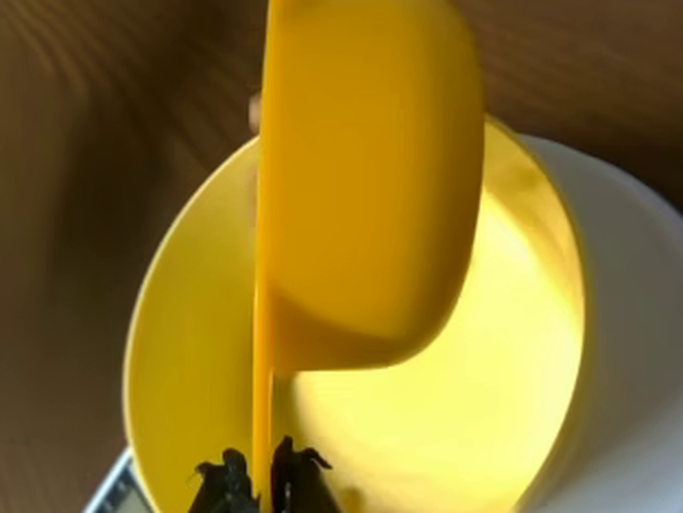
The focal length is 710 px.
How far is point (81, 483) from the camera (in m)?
0.307
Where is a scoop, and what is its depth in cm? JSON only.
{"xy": [372, 125], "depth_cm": 8.8}
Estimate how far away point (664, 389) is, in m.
0.154
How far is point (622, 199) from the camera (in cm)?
17.4
